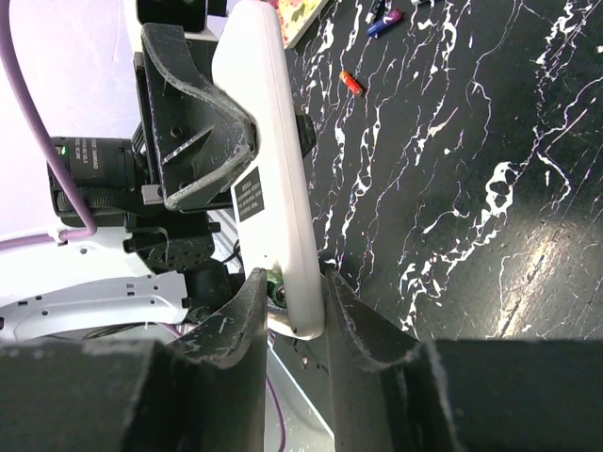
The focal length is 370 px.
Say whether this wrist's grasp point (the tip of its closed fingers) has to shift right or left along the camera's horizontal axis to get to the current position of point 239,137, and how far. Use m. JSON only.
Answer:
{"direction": "left", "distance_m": 0.022}

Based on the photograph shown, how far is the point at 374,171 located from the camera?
415mm

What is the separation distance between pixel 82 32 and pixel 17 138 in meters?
0.200

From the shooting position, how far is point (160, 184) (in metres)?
0.198

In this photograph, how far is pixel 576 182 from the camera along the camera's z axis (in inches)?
10.08

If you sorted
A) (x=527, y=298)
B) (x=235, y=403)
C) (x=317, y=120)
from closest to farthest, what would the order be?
(x=235, y=403) → (x=527, y=298) → (x=317, y=120)

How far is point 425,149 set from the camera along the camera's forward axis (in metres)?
0.359

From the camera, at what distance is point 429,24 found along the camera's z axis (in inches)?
14.08

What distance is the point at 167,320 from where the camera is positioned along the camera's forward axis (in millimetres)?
469

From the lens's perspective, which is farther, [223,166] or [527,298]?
[527,298]

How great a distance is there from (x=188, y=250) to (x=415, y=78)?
0.277 metres

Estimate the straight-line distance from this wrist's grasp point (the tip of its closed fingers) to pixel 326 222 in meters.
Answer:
0.336

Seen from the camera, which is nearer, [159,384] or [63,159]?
[159,384]

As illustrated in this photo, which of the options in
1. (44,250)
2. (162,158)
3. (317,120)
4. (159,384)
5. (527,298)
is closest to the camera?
(159,384)

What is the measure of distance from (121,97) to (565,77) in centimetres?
64.0

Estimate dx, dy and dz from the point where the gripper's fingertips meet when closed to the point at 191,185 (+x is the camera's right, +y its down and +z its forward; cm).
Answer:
(-5.0, -3.9, 1.8)

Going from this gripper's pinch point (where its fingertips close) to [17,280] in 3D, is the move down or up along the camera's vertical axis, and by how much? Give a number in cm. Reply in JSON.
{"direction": "down", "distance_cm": 2.4}

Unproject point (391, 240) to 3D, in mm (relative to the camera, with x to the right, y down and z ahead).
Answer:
(92, 11, 392)

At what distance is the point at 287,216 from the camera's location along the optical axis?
0.132 m

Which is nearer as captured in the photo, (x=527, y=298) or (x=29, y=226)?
(x=527, y=298)

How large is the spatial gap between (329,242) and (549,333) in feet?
0.868

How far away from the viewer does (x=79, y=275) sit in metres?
0.328

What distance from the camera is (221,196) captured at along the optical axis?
7.76 inches

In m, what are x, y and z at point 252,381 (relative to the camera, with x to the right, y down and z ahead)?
(-0.012, 0.036, 0.088)

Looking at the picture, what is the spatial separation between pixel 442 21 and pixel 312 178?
0.786ft

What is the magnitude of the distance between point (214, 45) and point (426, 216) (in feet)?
0.793

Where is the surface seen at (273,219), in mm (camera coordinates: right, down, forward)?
(-12, -4, 138)
